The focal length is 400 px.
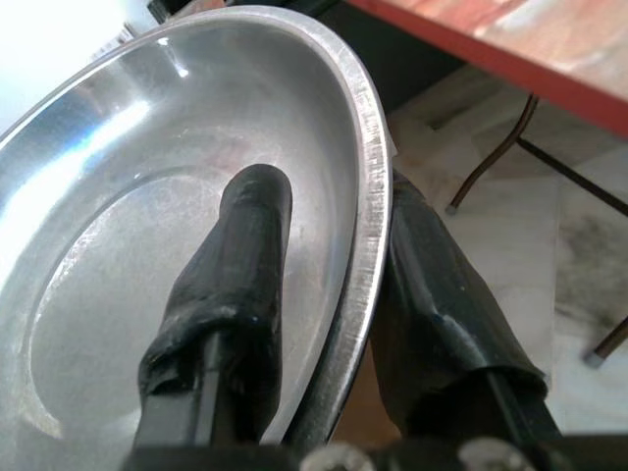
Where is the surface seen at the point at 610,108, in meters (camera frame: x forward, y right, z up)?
(0.133, 0.102, 0.040)

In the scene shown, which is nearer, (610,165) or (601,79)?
(601,79)

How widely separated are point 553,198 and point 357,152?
1049 mm

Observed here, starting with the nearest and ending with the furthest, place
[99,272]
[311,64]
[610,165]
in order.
[311,64]
[99,272]
[610,165]

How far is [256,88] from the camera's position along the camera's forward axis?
148 millimetres

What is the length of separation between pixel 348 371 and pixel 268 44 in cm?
11.4

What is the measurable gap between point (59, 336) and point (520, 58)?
212 mm

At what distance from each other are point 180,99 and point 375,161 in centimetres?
12.4

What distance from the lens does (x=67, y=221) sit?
182 mm

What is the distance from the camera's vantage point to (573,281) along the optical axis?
839 mm

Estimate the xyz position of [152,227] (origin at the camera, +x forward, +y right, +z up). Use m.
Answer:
(0.156, -0.061, 0.000)

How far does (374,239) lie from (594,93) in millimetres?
121

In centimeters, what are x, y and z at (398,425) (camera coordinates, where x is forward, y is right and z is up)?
(6.2, 1.4, -3.1)

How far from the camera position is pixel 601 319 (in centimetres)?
78.0

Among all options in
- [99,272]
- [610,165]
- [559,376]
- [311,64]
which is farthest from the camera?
[610,165]

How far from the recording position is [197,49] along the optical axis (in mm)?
160

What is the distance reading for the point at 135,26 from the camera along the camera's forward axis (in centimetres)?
121.9

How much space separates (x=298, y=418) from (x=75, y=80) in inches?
7.36

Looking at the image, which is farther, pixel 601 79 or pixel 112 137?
pixel 112 137

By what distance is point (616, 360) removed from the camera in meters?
0.731

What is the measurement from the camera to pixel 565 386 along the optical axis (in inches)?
29.30

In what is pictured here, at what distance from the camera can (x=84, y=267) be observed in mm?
164
